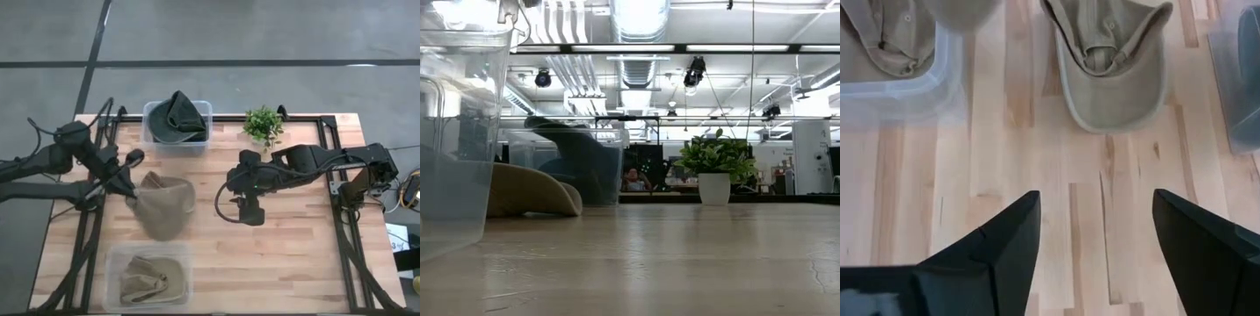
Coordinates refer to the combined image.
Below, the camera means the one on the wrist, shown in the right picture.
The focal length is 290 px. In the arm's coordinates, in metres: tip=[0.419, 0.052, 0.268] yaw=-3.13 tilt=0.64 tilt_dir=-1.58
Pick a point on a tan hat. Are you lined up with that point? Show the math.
Tan hat: at (1109, 65)
Spot straight below the gripper: (1079, 230)
Error right in the image ≈ 0.043 m
Error up in the image ≈ 0.233 m
Image right, in the arm's axes = (cos(yaw), sin(yaw)) = (cos(-3.13), sin(-3.13)) = (-1.000, -0.012)
Image up, in the arm's axes = (-sin(yaw), cos(yaw)) = (0.012, -1.000)
Move = error right · image right + error up · image up = 0.043 · (-1.000, -0.012) + 0.233 · (0.012, -1.000) = (-0.040, -0.234) m
Goal = tip + move = (0.419, 0.052) + (-0.040, -0.234) = (0.379, -0.182) m
Distance to move = √((-0.040)² + (-0.234)²) = 0.237 m
Lined up (within 0.02 m)? 0.237 ≥ 0.02, so no
